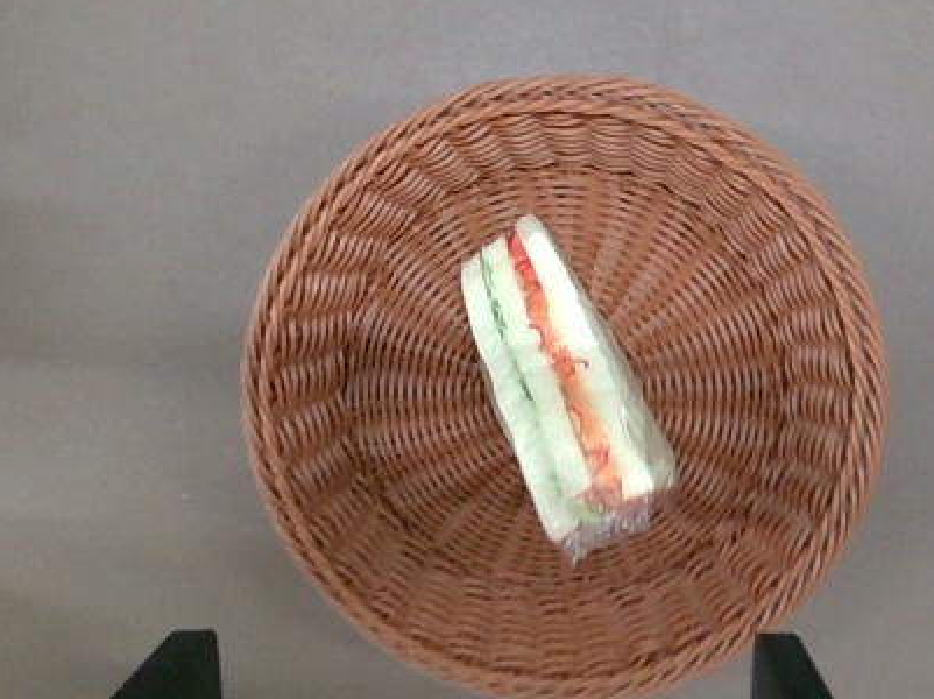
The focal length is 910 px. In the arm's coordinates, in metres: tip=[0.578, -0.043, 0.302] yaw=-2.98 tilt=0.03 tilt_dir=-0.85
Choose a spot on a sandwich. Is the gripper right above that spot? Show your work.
Sandwich: pixel (560, 385)
Spot straight below the gripper: (535, 419)
Gap right in the picture ≈ 0.009 m
Gap up in the picture ≈ 0.013 m
Picture right, in the arm's axes = (cos(yaw), sin(yaw)) = (cos(-2.98), sin(-2.98)) = (-0.987, -0.161)
Picture up, in the arm's axes = (-sin(yaw), cos(yaw)) = (0.161, -0.987)
Move = gap right * picture right + gap up * picture up = 0.009 * (-0.987, -0.161) + 0.013 * (0.161, -0.987) = (-0.007, -0.014) m
Goal = tip + move = (0.578, -0.043) + (-0.007, -0.014) = (0.571, -0.057) m
Length of the move = sqrt((-0.007)^2 + (-0.014)^2) = 0.016 m
Lined up (within 0.02 m)? 0.016 < 0.02, so yes
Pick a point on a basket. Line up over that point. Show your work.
Basket: pixel (345, 462)
Spot straight below the gripper: (535, 419)
Gap right in the picture ≈ -0.101 m
Gap up in the picture ≈ -0.040 m
Picture right, in the arm's axes = (cos(yaw), sin(yaw)) = (cos(-2.98), sin(-2.98)) = (-0.987, -0.161)
Picture up, in the arm's axes = (-sin(yaw), cos(yaw)) = (0.161, -0.987)
Move = gap right * picture right + gap up * picture up = -0.101 * (-0.987, -0.161) + (-0.040) * (0.161, -0.987) = (0.093, 0.056) m
Goal = tip + move = (0.578, -0.043) + (0.093, 0.056) = (0.671, 0.013) m
Length of the move = sqrt(0.093^2 + 0.056^2) = 0.109 m
Already lined up (within 0.02 m)? 0.109 >= 0.02, so no
